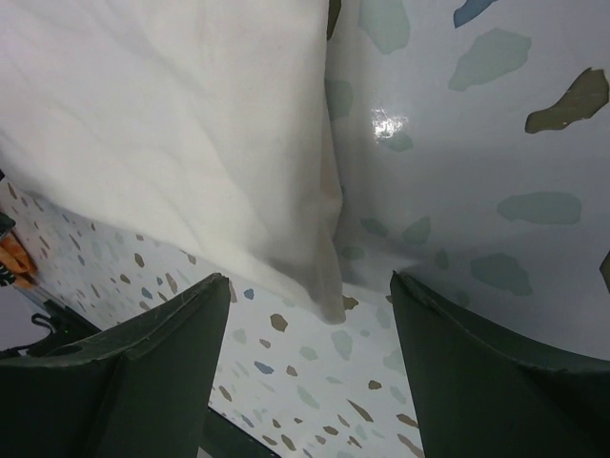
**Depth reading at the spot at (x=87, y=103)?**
21.8 centimetres

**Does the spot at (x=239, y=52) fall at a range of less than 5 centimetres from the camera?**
nope

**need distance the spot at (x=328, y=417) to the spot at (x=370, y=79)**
21.0 centimetres

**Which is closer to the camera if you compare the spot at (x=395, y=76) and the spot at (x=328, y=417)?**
the spot at (x=395, y=76)

